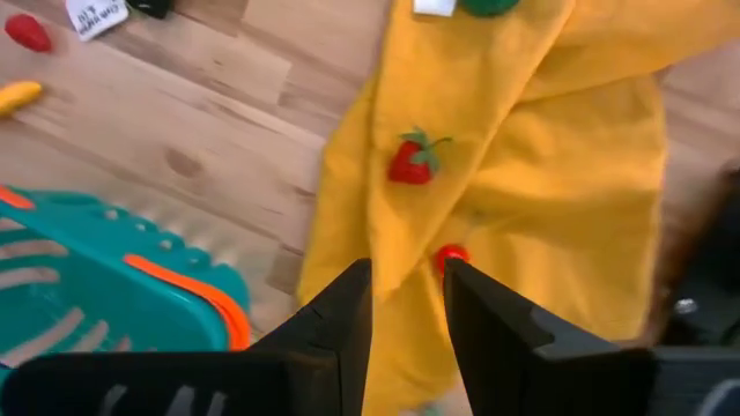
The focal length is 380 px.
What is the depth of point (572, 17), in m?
0.241
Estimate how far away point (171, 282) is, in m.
0.219
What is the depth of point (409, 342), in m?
0.308
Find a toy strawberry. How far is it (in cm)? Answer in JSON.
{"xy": [414, 163], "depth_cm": 25.0}
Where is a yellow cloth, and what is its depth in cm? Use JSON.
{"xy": [525, 82], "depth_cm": 24.9}
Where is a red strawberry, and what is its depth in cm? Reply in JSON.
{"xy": [27, 32], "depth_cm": 29.1}
